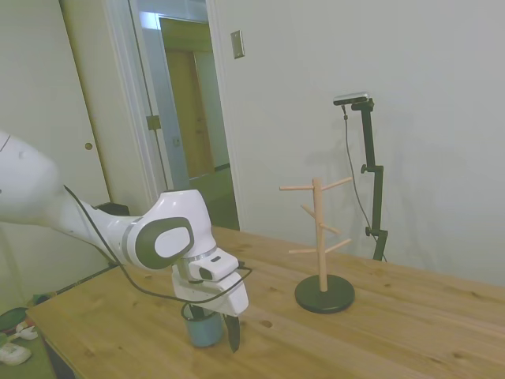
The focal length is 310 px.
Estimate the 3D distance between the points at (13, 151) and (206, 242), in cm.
33.8
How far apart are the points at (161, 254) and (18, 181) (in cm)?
22.7
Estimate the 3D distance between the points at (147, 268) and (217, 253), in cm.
14.3
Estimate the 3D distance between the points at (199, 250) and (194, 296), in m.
0.127
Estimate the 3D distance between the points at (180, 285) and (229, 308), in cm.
15.1
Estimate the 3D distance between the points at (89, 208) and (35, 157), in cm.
17.0
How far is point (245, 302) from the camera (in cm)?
58.8
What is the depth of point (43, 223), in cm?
47.5
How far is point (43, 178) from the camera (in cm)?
40.5
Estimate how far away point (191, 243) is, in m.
0.563
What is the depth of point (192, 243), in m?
0.568
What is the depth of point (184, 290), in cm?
67.9
